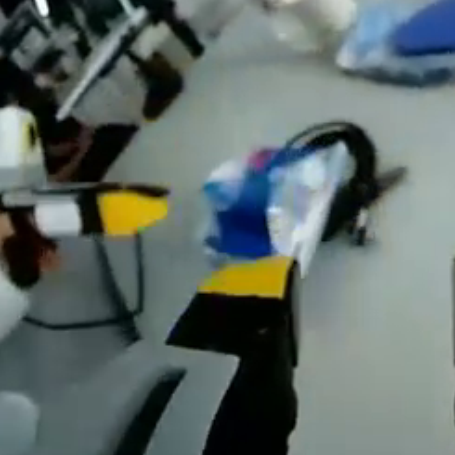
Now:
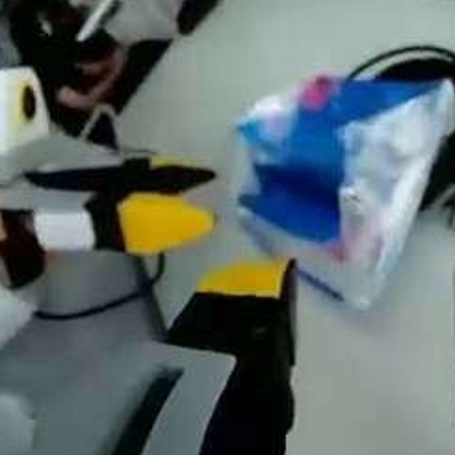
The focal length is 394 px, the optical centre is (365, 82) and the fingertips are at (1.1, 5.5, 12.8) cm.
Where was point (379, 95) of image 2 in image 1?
[301, 154]
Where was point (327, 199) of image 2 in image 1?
[266, 228]
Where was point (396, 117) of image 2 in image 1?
[304, 164]
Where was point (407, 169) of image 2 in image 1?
[313, 199]
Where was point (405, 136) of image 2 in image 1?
[311, 178]
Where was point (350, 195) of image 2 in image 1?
[274, 219]
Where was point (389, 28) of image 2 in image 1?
[314, 109]
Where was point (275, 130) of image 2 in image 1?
[232, 186]
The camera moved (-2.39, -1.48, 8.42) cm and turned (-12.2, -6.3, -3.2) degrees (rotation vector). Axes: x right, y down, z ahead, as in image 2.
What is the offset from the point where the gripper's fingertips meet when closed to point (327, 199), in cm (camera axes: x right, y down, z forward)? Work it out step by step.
Same point in image 1: (266, 228)
Lens distortion: too large to triangulate
Estimated depth ≈ 18.1 cm
Right of the camera ≈ -1.8 cm
Down from the camera ≈ 5.6 cm
Offset = (right, down, depth) - fingertips = (-1.8, 5.6, 18.1) - (1.1, 5.5, 12.8) = (-2.9, 0.1, 5.3) cm
If I closed now, would that point be between the fingertips? no
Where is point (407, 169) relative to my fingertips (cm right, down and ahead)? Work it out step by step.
Same point in image 1: (313, 199)
Lens distortion: small
With the camera's turn undone = (313, 199) rotated by (12.2, 6.3, 3.2) degrees = (354, 110)
Parallax in y = 110 - 169 = -59 px
Pixels from centre = 110 - 82 = 28 px
Depth = (focal length · move down - pixels from centre · move ahead) / parallax = (394 · (-1.48) - 28 · 8.42) / (-59) = (-583.12 - 235.76) / (-59) = -818.88 / (-59) = 13.9 cm
Right of the camera = (x - centre x) · depth / focal length = (407 - 365) · 13.9 / 394 = 1.5 cm
Down from the camera = (y - centre y) · depth / focal length = (169 - 82) · 13.9 / 394 = 3.1 cm
Offset = (right, down, depth) - fingertips = (1.5, 3.1, 13.9) - (1.1, 5.5, 12.8) = (0.4, -2.4, 1.1) cm
If I closed now, would that point be between the fingertips? no
